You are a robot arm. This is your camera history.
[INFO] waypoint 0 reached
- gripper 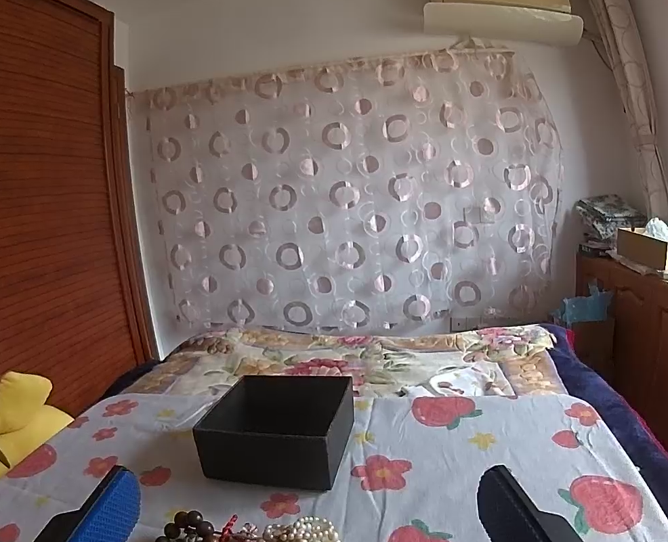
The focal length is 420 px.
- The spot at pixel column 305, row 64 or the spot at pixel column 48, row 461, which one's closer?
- The spot at pixel column 48, row 461.
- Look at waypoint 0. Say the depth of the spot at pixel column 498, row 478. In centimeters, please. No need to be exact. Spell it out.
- Nine centimetres.
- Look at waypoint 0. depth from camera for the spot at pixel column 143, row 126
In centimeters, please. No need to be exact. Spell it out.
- Two hundred twenty-four centimetres.
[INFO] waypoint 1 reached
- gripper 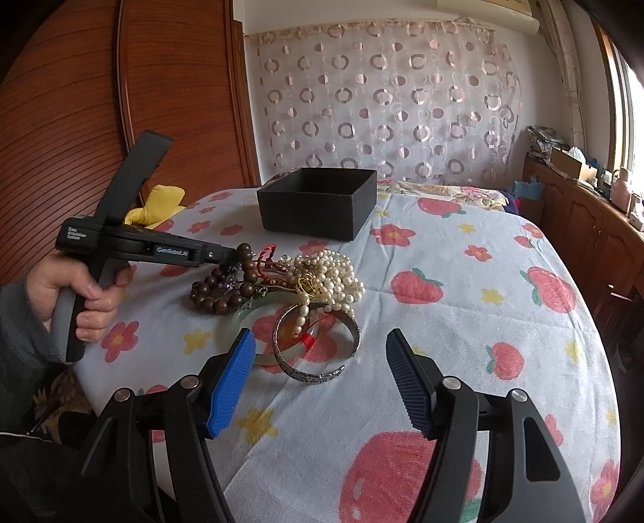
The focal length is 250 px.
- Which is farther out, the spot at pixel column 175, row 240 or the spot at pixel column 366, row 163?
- The spot at pixel column 366, row 163.
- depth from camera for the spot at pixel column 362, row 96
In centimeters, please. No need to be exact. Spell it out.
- One hundred sixty-five centimetres.
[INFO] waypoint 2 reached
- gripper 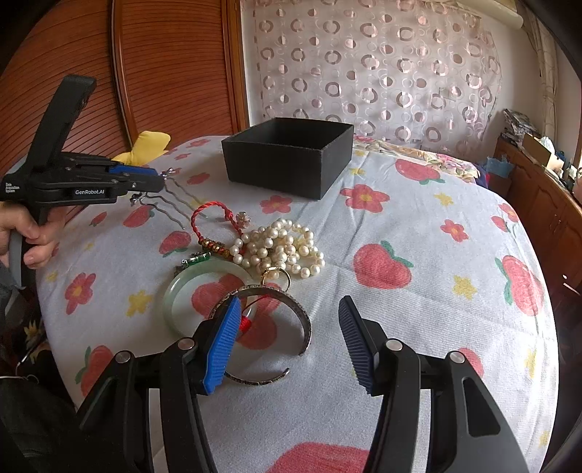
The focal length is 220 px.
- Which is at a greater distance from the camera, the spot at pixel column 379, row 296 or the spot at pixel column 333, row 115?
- The spot at pixel column 333, row 115.
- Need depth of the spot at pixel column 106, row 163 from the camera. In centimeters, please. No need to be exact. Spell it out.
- Seventeen centimetres.
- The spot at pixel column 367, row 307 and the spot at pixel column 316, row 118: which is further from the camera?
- The spot at pixel column 316, row 118.
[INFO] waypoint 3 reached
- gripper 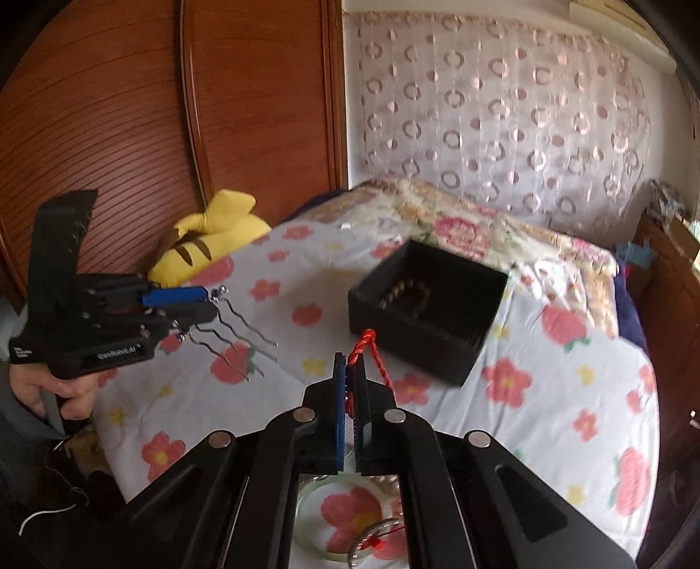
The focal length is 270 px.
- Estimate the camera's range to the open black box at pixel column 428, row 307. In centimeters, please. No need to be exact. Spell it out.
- Thirty centimetres.
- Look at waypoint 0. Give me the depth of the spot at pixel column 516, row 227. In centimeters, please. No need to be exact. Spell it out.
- Two hundred eight centimetres.
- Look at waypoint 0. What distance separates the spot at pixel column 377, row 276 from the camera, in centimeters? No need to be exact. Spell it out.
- Two hundred twenty-four centimetres.
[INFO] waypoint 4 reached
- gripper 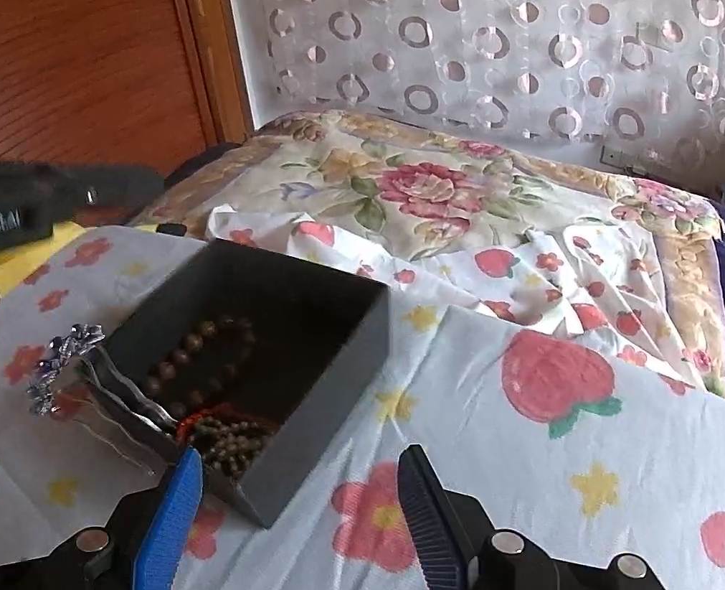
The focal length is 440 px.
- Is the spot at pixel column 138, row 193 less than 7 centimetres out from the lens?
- No.
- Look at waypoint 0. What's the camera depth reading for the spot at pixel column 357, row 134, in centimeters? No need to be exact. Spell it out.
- Two hundred thirteen centimetres.
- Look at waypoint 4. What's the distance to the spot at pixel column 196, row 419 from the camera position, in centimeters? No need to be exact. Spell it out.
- Twenty-two centimetres.
